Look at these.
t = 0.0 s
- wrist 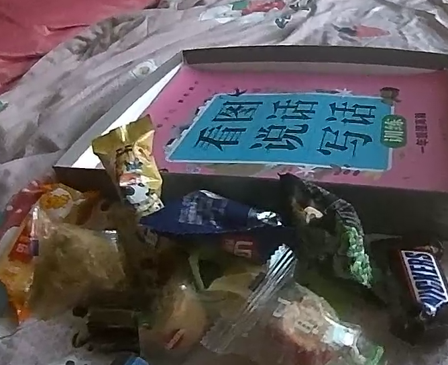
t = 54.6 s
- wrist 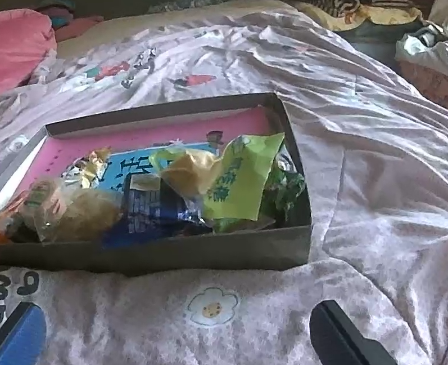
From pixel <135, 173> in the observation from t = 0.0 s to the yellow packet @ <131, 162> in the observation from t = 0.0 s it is 0.7 centimetres.
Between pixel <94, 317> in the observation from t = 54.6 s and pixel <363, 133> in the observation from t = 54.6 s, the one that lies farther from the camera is pixel <363, 133> in the observation from t = 54.6 s.
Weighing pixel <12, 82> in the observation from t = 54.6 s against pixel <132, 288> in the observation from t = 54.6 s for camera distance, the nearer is pixel <132, 288> in the observation from t = 54.6 s.
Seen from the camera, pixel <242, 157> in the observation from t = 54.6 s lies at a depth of 22.8 centimetres.
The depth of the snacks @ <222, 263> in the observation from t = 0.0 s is 19.7 centimetres.
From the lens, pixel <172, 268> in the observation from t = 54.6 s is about 23.3 centimetres away.
